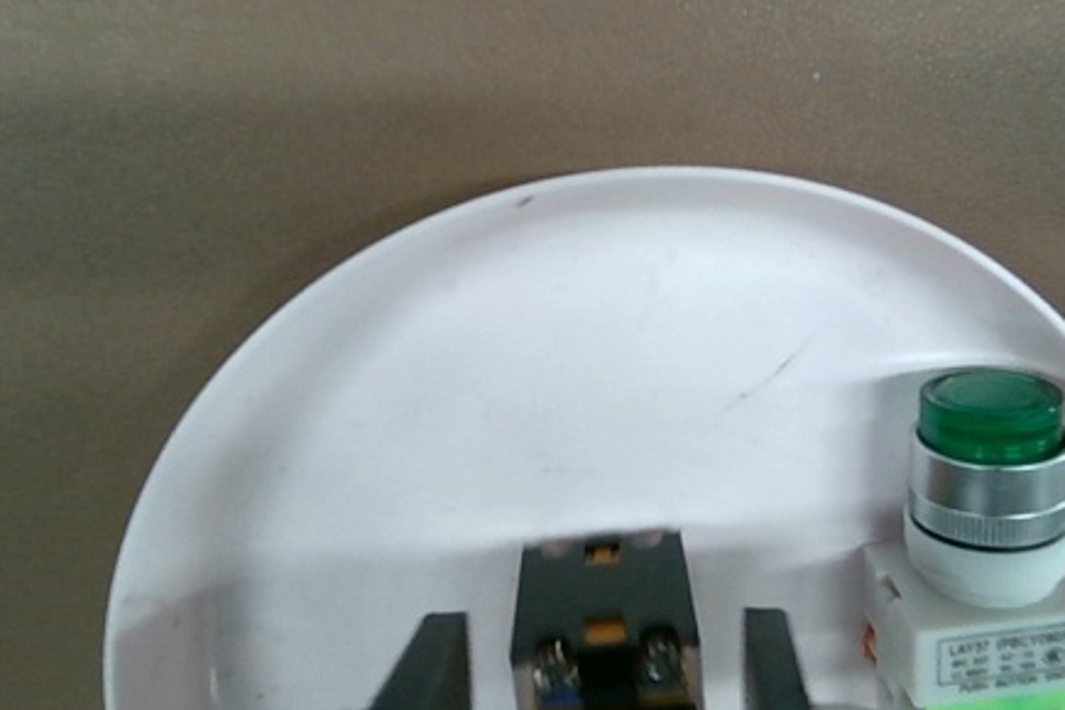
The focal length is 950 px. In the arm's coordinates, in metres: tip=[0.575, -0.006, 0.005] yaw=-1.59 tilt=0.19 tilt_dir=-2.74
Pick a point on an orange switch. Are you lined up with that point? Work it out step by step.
Orange switch: pixel (610, 686)
Where the gripper would land: (606, 663)
Offset right in the image ≈ 0.000 m
Offset up in the image ≈ 0.007 m, ignoring height (the point only appears below the landing spot because of the viewpoint)
Image right, in the arm's axes = (cos(yaw), sin(yaw)) = (cos(-1.59), sin(-1.59)) = (-0.019, -1.000)
Image up, in the arm's axes = (-sin(yaw), cos(yaw)) = (1.000, -0.019)
Move = offset right · image right + offset up · image up = 0.000 · (-0.019, -1.000) + 0.007 · (1.000, -0.019) = (0.007, 0.000) m
Goal = tip + move = (0.575, -0.006) + (0.007, 0.000) = (0.582, -0.006) m
Length of the move = √(0.007² + 0.000²) = 0.007 m
Lined up (within 0.02 m)? 0.007 < 0.02, so yes
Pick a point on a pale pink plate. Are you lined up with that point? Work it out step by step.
Pale pink plate: pixel (610, 343)
Where the gripper would land: (606, 663)
Offset right in the image ≈ 0.003 m
Offset up in the image ≈ 0.054 m
Image right, in the arm's axes = (cos(yaw), sin(yaw)) = (cos(-1.59), sin(-1.59)) = (-0.019, -1.000)
Image up, in the arm's axes = (-sin(yaw), cos(yaw)) = (1.000, -0.019)
Move = offset right · image right + offset up · image up = 0.003 · (-0.019, -1.000) + 0.054 · (1.000, -0.019) = (0.054, -0.004) m
Goal = tip + move = (0.575, -0.006) + (0.054, -0.004) = (0.629, -0.010) m
Length of the move = √(0.054² + (-0.004)²) = 0.054 m
Lined up (within 0.02 m)? 0.054 ≥ 0.02, so no
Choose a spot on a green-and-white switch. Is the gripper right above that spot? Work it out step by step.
Green-and-white switch: pixel (992, 539)
Where the gripper would land: (606, 663)
Offset right in the image ≈ 0.062 m
Offset up in the image ≈ 0.026 m
Image right, in the arm's axes = (cos(yaw), sin(yaw)) = (cos(-1.59), sin(-1.59)) = (-0.019, -1.000)
Image up, in the arm's axes = (-sin(yaw), cos(yaw)) = (1.000, -0.019)
Move = offset right · image right + offset up · image up = 0.062 · (-0.019, -1.000) + 0.026 · (1.000, -0.019) = (0.025, -0.062) m
Goal = tip + move = (0.575, -0.006) + (0.025, -0.062) = (0.600, -0.068) m
Length of the move = √(0.025² + (-0.062)²) = 0.067 m
Lined up (within 0.02 m)? 0.067 ≥ 0.02, so no
